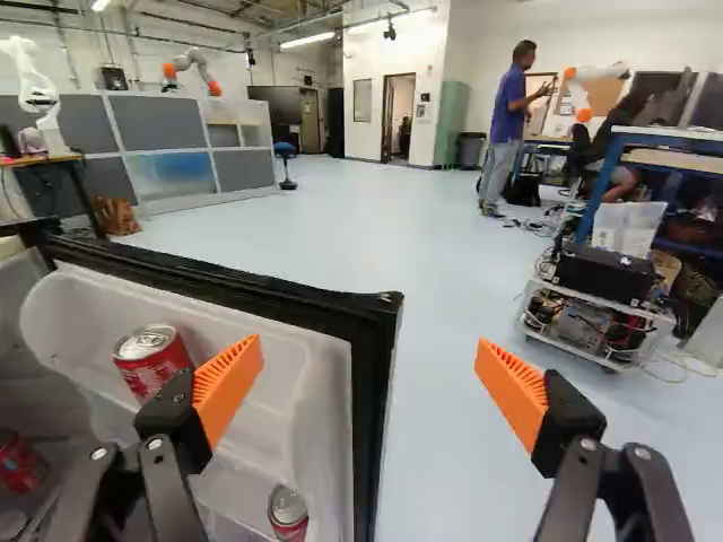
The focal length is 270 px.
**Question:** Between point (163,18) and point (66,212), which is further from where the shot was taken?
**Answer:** point (163,18)

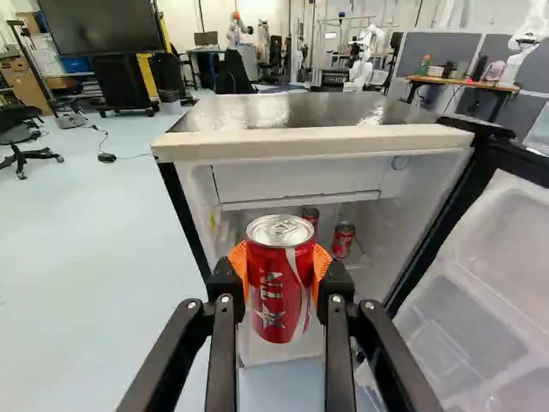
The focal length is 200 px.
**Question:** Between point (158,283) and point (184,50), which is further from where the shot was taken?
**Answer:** point (184,50)

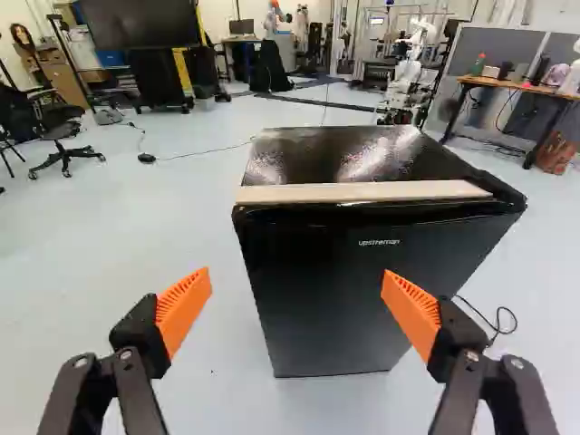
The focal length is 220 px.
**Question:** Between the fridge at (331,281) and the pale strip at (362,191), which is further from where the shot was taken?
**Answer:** fridge

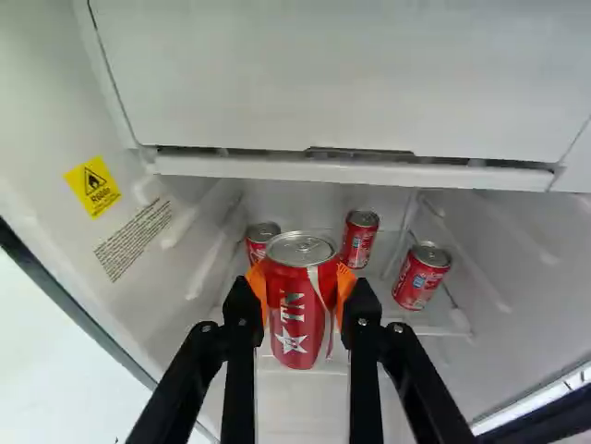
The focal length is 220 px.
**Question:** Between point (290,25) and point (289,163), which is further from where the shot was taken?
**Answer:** point (289,163)

